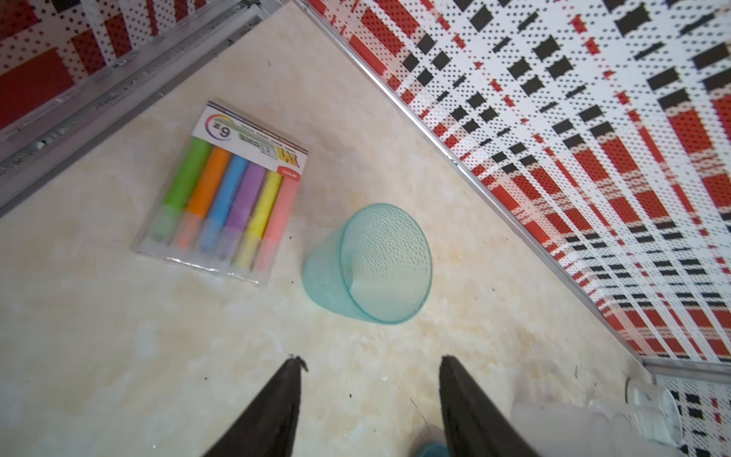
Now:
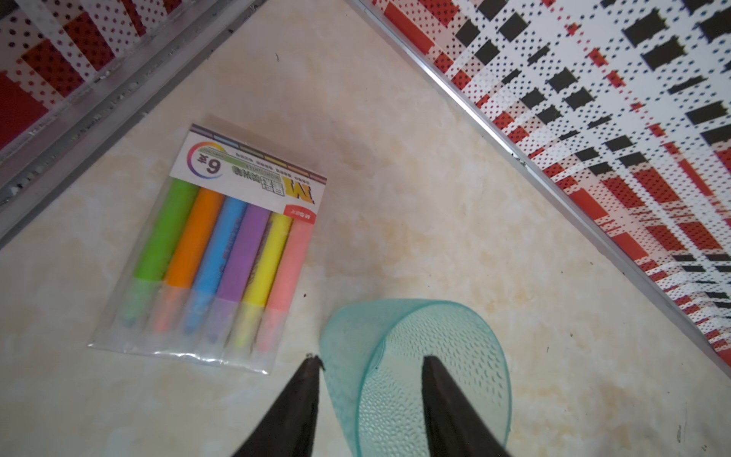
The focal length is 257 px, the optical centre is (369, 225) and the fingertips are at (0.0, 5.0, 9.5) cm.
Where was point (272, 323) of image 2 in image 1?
[267, 251]
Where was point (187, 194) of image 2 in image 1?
[204, 150]
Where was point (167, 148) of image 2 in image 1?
[185, 117]
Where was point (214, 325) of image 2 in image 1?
[223, 246]
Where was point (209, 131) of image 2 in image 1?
[221, 107]
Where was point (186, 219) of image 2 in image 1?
[203, 168]
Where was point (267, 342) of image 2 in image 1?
[263, 264]
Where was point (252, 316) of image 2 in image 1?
[252, 244]
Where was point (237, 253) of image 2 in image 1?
[241, 197]
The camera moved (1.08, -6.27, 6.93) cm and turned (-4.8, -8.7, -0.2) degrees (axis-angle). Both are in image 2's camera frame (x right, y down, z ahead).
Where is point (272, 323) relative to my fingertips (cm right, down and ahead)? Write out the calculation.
Match in image 1: (267, 251)
Lens distortion: small
Corrected for the turn = (267, 251) rotated by (4.8, 8.7, 0.2) degrees = (310, 228)
Shift in y = 228 - 323 = -95 px
Pixels from centre = 228 - 225 = 3 px
Depth = (focal length * move down - pixels from centre * move ahead) / shift = (257 * (-6.27) - 3 * 6.93) / (-95) = (-1611.39 - 20.79) / (-95) = -1632.18 / (-95) = 17.2 cm
Right of the camera ≈ -6.5 cm
Down from the camera ≈ 6.2 cm
From the fingertips = (right, down, depth) - fingertips = (-6.5, 6.2, 17.2) - (0.0, 5.0, 9.5) = (-6.5, 1.2, 7.7) cm
Would closing now pinch that exact spot? no
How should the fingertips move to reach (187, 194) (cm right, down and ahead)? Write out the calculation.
Match in image 1: (204, 150)
Lens distortion: small
Corrected for the turn = (204, 150) rotated by (4.8, 8.7, 0.2) degrees = (251, 133)
Shift in x = 251 - 187 = 64 px
Pixels from centre = 251 - 369 = -118 px
Depth = (focal length * move right - pixels from centre * move ahead) / shift = (257 * 1.08 - (-118) * 6.93) / 64 = (277.56 - (-817.74)) / 64 = 1095.3 / 64 = 17.1 cm
Right of the camera ≈ -12.1 cm
Down from the camera ≈ -1.9 cm
From the fingertips = (right, down, depth) - fingertips = (-12.1, -1.9, 17.1) - (0.0, 5.0, 9.5) = (-12.1, -6.9, 7.6) cm
Would closing now pinch that exact spot? no
